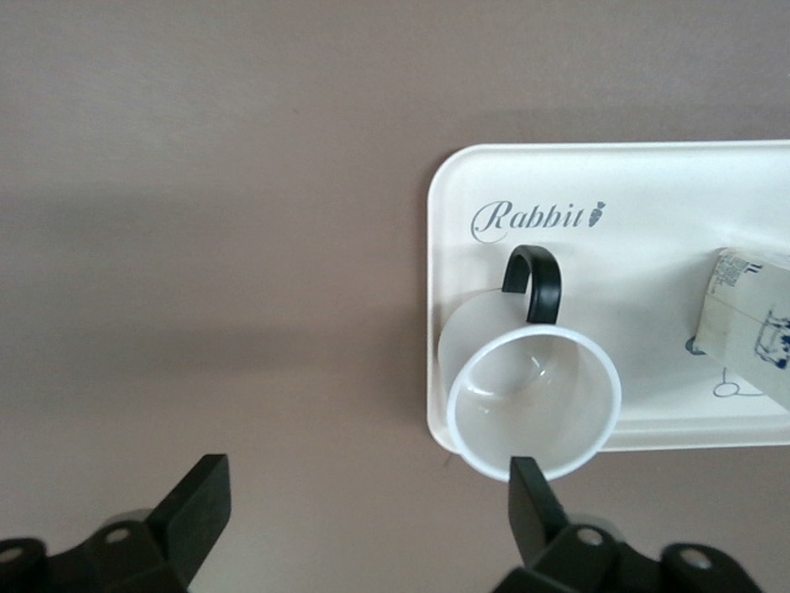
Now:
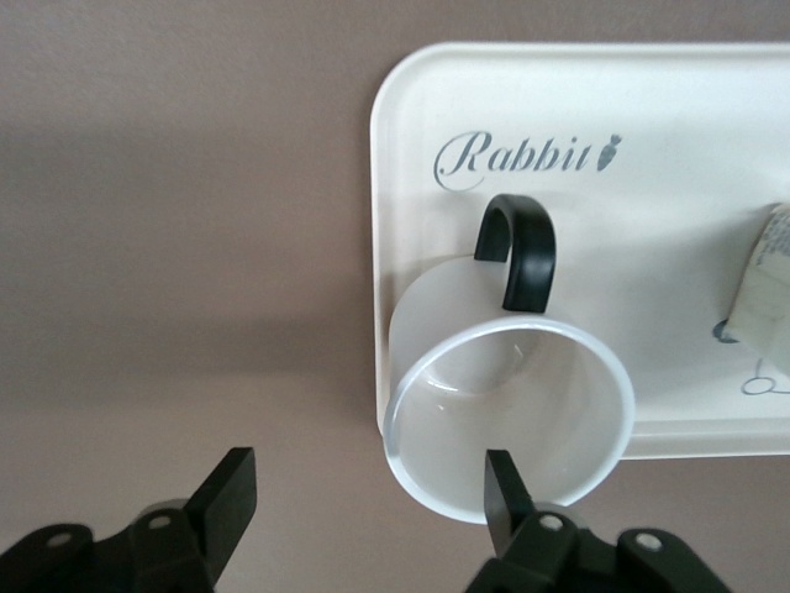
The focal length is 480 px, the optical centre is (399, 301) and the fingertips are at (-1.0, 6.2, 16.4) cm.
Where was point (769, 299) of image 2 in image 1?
[721, 318]
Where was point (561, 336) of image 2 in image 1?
[568, 340]
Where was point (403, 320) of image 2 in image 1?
[449, 336]
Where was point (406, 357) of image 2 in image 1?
[454, 364]
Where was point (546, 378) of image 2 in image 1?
[557, 380]
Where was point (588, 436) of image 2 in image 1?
[589, 419]
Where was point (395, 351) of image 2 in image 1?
[444, 361]
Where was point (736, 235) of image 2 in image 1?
[695, 272]
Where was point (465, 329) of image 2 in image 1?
[499, 336]
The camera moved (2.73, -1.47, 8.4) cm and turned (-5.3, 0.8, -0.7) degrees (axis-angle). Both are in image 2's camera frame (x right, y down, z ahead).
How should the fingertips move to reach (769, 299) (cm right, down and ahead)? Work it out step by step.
Same point in image 1: (721, 318)
Lens distortion: small
Corrected for the turn = (721, 318) rotated by (5.3, -0.8, 0.7) degrees = (712, 277)
Parallax in x = 712 - 769 = -57 px
Pixels from centre = 712 - 399 = 313 px
Depth = (focal length · move right - pixels from centre · move ahead) / parallax = (480 · 2.73 - 313 · 8.4) / (-57) = (1310.4 - 2629.2) / (-57) = -1318.8 / (-57) = 23.1 cm
Right of the camera ≈ 18.0 cm
Down from the camera ≈ -0.1 cm
Offset = (right, down, depth) - fingertips = (18.0, -0.1, 23.1) - (-1.0, 6.2, 16.4) = (19.0, -6.3, 6.7) cm
Would closing now pinch that exact spot? no
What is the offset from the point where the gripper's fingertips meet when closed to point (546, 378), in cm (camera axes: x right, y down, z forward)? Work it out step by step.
Same point in image 1: (557, 380)
Lens distortion: small
Corrected for the turn = (557, 380) rotated by (5.3, -0.8, 0.7) degrees = (547, 337)
Parallax in y = 337 - 378 = -41 px
Pixels from centre = 337 - 301 = 36 px
Depth = (focal length · move down - pixels from centre · move ahead) / parallax = (480 · (-1.47) - 36 · 8.4) / (-41) = (-705.6 - 302.4) / (-41) = -1008 / (-41) = 24.6 cm
Right of the camera = (x - centre x) · depth / focal length = (546 - 399) · 24.6 / 480 = 7.5 cm
Down from the camera = (y - centre y) · depth / focal length = (378 - 301) · 24.6 / 480 = 3.9 cm
Offset = (right, down, depth) - fingertips = (7.5, 3.9, 24.6) - (-1.0, 6.2, 16.4) = (8.5, -2.3, 8.2) cm
Would closing now pinch that exact spot? no
